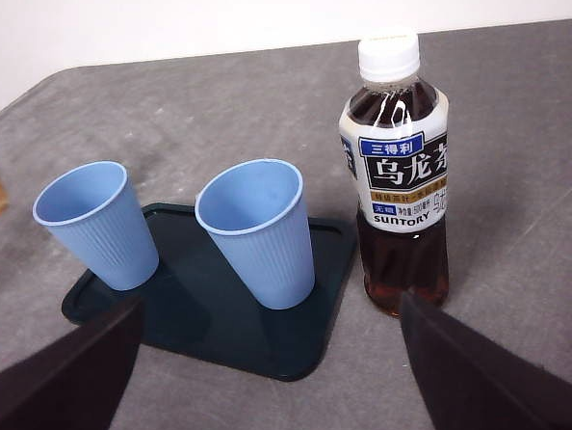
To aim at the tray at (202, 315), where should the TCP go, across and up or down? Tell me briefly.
Correction is 0.061 meters left and 0.157 meters down.
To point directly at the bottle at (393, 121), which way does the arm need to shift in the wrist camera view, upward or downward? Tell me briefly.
Up in the wrist-cam view.
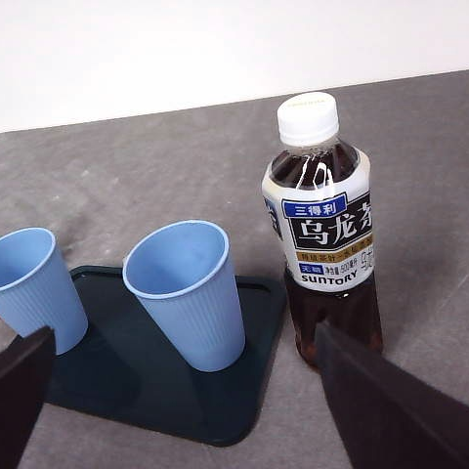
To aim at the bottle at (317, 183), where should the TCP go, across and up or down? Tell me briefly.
Correction is 0.069 meters right and 0.013 meters up.
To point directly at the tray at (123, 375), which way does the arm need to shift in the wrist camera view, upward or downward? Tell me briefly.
Down in the wrist-cam view.
